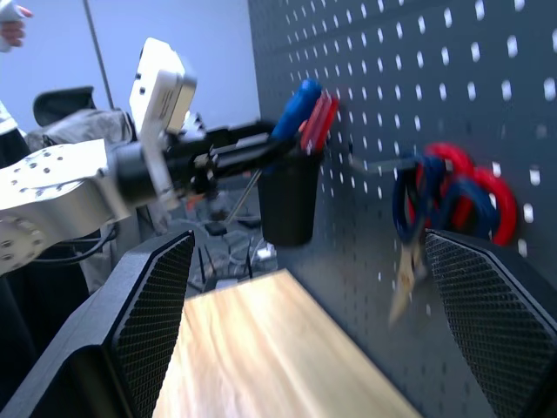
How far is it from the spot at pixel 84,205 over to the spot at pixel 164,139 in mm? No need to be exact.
70
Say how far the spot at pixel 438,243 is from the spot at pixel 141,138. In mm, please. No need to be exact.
191
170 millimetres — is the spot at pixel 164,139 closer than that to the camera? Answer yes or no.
No.
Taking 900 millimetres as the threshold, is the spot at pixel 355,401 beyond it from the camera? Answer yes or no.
No.
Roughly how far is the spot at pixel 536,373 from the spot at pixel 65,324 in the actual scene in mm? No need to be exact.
87
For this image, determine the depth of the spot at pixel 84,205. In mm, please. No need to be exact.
232
